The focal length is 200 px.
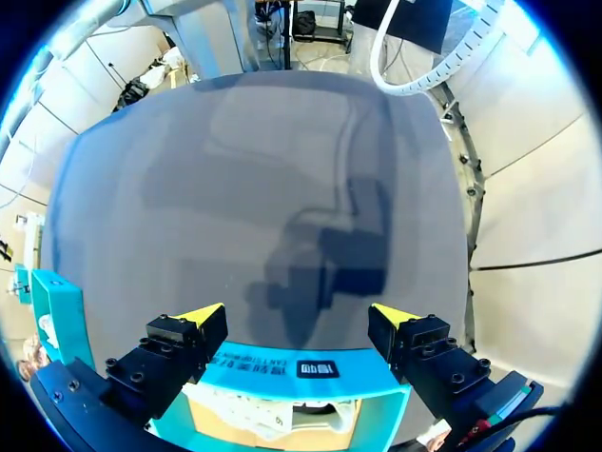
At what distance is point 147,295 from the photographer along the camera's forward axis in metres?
0.304

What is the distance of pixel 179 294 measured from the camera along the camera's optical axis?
0.308 meters

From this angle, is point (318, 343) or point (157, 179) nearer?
point (318, 343)

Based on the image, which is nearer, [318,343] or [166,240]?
[318,343]

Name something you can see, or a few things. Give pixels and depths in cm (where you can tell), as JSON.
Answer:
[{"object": "box wall", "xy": [310, 367], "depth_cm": 22.8}, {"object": "shoe", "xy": [272, 412]}]

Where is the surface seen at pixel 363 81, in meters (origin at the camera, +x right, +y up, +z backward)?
(0.170, 0.392, -0.422)

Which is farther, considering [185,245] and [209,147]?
[209,147]

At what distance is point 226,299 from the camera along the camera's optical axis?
1.015 ft

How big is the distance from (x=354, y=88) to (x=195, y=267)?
0.541m

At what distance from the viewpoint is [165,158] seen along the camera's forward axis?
14.46 inches

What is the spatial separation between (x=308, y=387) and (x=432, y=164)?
0.479 metres

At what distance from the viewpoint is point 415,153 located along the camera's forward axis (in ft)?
1.231

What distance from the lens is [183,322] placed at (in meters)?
0.072

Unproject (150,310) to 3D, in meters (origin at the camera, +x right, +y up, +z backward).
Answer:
(-0.306, -0.170, -0.298)

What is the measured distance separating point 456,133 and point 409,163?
173.3cm

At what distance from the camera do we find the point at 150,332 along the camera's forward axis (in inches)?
2.38

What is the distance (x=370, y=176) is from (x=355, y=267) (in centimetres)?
17.3

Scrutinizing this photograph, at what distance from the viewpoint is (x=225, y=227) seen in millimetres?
336
